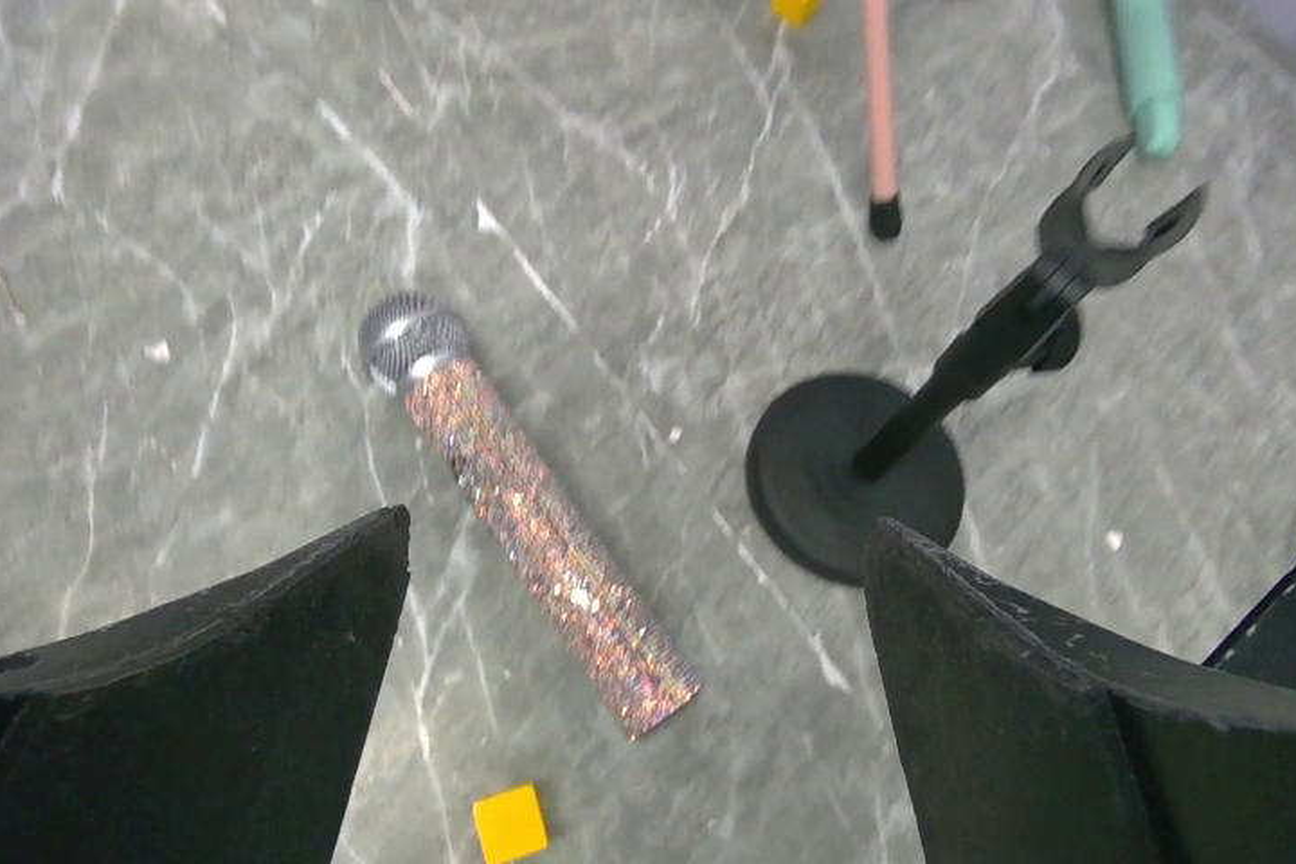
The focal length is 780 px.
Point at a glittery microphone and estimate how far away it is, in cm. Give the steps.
Location: (413, 337)
Edge pixels: (382, 301), (675, 709)
Size in pixels = √((675 − 382)² + (709 − 301)²) = 502 px
True size ≈ 22.3 cm
Depth = focal length × true size ÷ size in pixels = 780 × 22.3 ÷ 502 = 34.6 cm
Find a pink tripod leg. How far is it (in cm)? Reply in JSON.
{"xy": [879, 49], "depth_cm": 39.8}
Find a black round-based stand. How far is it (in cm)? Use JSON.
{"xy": [819, 508], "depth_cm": 38.1}
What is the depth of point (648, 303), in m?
0.429
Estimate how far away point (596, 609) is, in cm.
33.1
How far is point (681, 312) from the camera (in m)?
0.429
